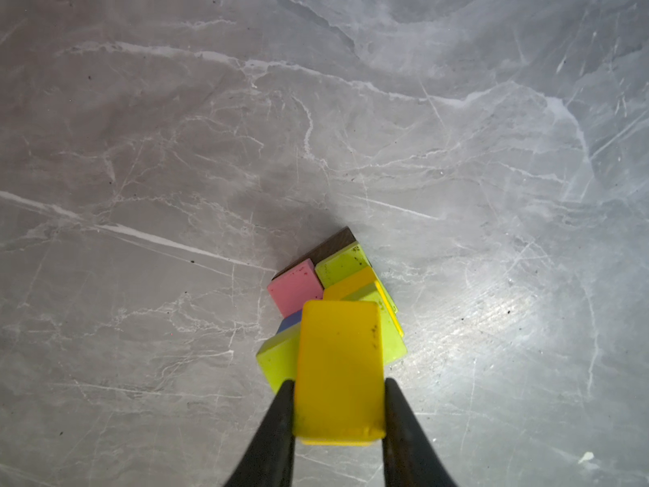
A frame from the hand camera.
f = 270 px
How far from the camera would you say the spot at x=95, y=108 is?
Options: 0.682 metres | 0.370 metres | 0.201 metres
0.201 metres
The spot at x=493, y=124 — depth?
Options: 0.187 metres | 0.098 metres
0.187 metres
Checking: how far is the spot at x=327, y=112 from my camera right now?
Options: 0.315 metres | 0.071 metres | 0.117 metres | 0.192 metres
0.192 metres
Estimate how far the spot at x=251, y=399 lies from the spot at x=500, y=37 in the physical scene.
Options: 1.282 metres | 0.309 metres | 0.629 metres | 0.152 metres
0.309 metres
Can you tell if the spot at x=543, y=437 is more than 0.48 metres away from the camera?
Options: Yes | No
No
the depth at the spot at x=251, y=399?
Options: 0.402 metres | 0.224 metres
0.224 metres
